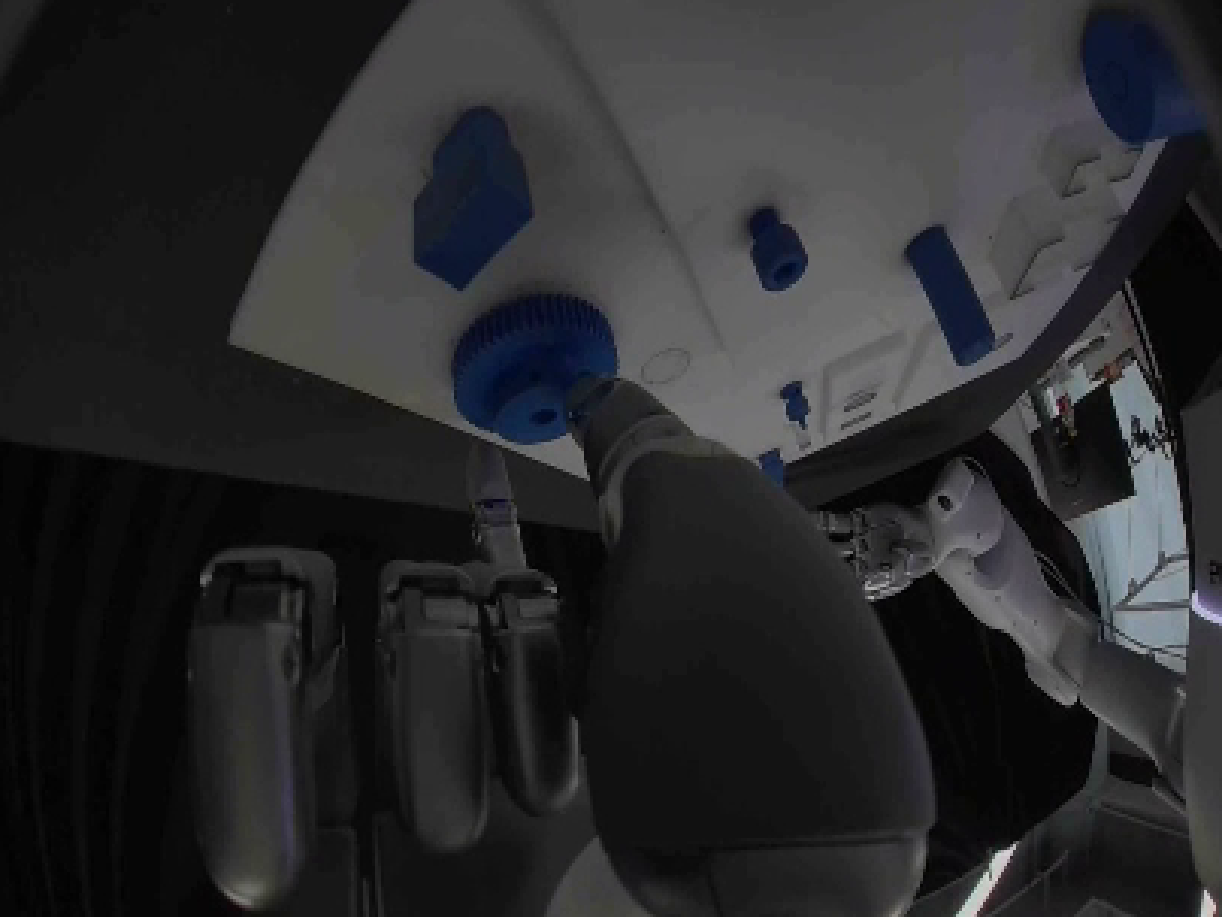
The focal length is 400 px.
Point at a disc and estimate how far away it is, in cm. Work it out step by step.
Location: (533, 361)
Opposite edges: (478, 425), (584, 300)
Apparent span = √((584 − 478)² + (425 − 300)²) = 164 px
True span ≈ 5.1 cm
Distance from the camera = focal length × true span / apparent span = 400 × 5.1 / 164 = 12.4 cm
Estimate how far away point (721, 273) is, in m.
0.105
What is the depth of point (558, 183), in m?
0.086
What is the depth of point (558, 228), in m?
0.098
